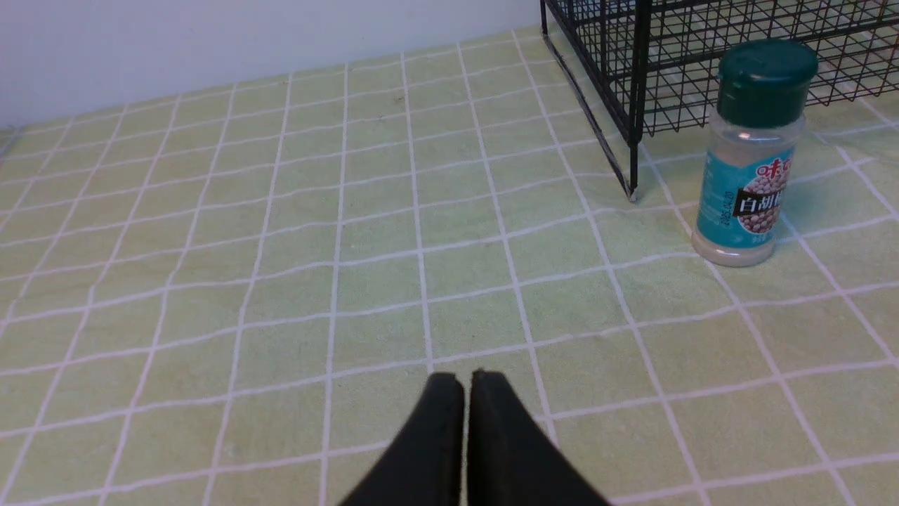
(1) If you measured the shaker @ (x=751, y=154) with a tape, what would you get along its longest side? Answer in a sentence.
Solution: It's 4.2 inches long.
